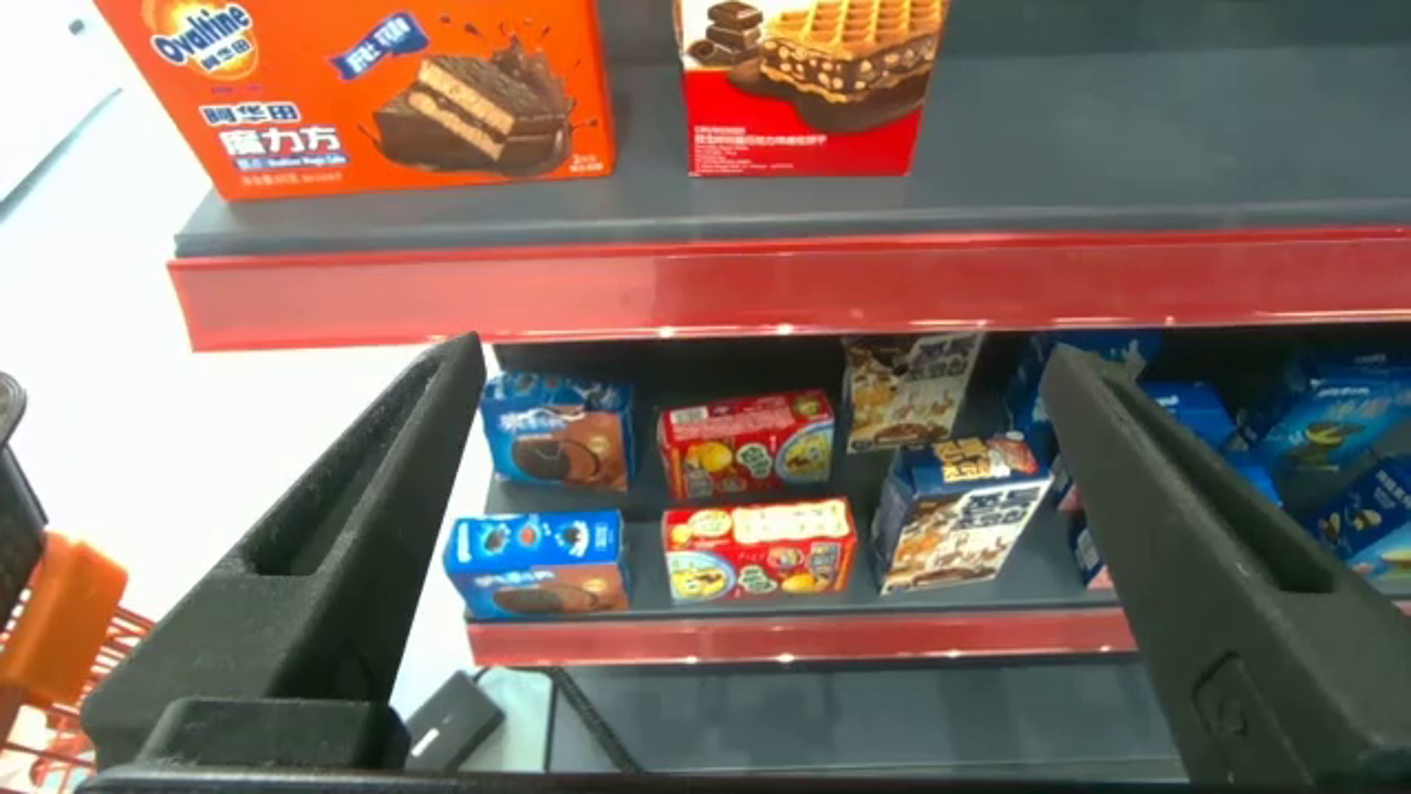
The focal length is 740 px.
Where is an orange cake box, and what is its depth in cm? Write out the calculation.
Position in the image: (362, 89)
Edge pixels: (162, 100), (607, 100)
Apparent size = 607 - 162 = 445 px
Real size ≈ 17.2 cm
Distance = focal length · real size / apparent size = 740 · 17.2 / 445 = 28.6 cm
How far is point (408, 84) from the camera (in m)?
0.278
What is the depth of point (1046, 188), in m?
0.308
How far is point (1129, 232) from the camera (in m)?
0.300
